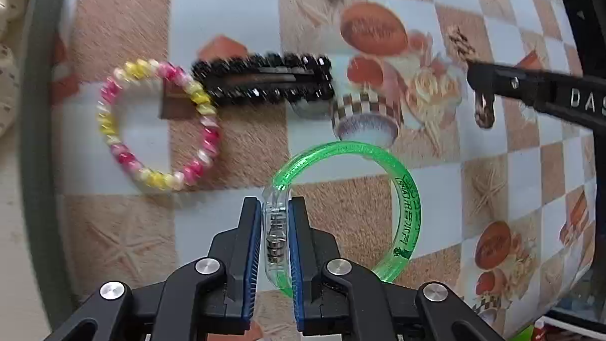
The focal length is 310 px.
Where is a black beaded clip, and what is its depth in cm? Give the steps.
Position in the image: (264, 82)
Opposite edges: (199, 82), (332, 75)
Apparent size = √((332 − 199)² + (82 − 75)²) = 133 px
Real size ≈ 7.7 cm
Depth = focal length × real size / apparent size = 310 × 7.7 / 133 = 17.9 cm
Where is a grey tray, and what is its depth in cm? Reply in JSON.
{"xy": [43, 64], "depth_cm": 13.8}
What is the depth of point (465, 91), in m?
0.21
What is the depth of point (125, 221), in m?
0.15
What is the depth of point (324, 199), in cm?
17.7
